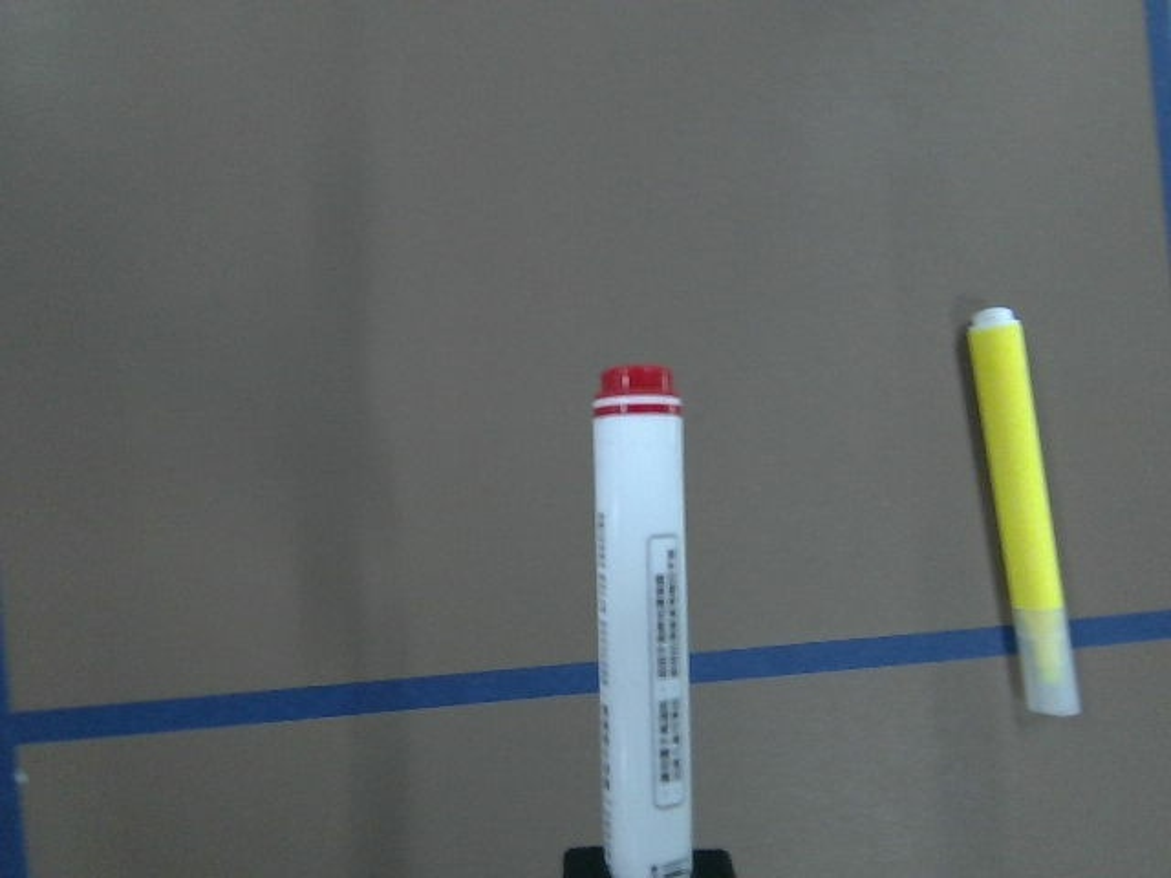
What's the overall length of the yellow pen?
A) 5.5 inches
B) 10.8 inches
A)
Distance of the yellow pen from the lens?
A) 23.0 inches
B) 11.1 inches
B)
